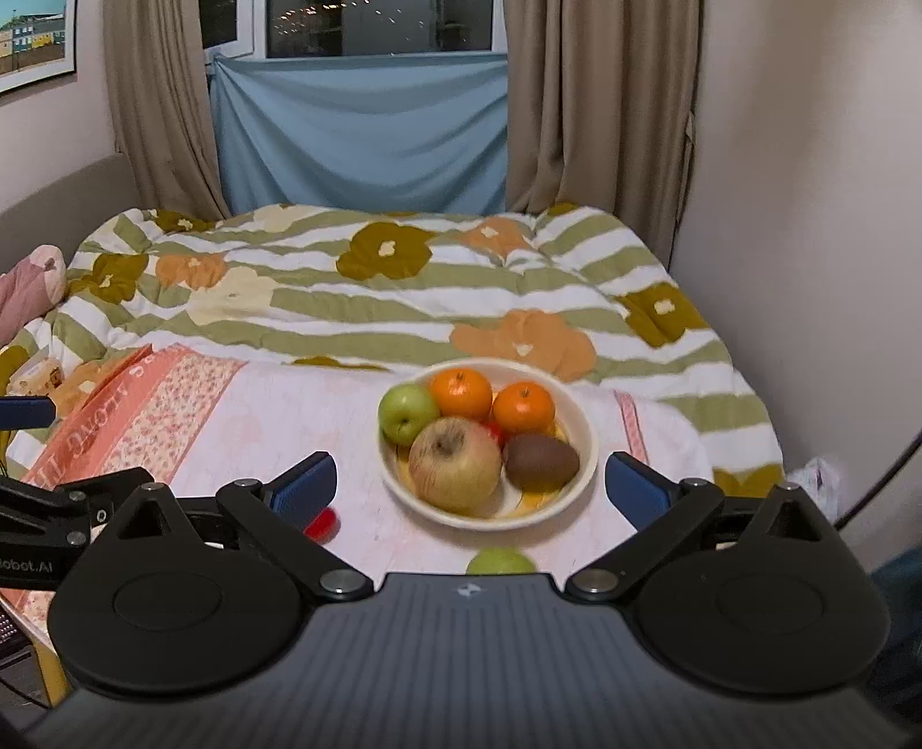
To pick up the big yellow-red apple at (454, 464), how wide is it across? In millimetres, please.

72

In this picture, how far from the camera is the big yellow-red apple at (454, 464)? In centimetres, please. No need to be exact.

31

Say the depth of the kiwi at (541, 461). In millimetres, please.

343

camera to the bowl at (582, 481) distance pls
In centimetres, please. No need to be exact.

33

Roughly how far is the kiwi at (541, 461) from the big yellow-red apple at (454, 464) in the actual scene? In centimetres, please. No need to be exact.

8

